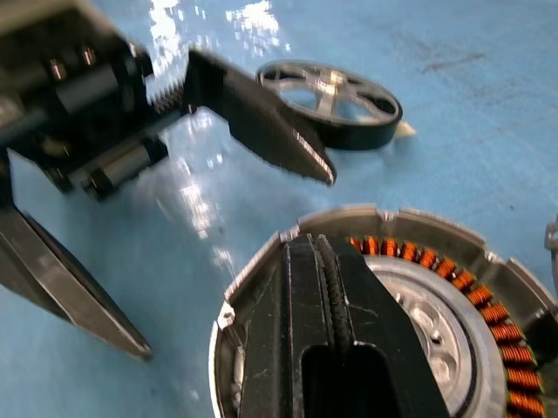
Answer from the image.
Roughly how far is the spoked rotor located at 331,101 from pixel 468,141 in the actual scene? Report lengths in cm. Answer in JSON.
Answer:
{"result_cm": 8.6}
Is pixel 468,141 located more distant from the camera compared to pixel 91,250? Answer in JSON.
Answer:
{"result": true}
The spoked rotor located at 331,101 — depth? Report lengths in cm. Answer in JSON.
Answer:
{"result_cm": 18.6}
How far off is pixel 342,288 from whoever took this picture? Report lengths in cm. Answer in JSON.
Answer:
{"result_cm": 7.0}
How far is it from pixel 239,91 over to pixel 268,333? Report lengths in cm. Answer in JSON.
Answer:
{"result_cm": 9.2}
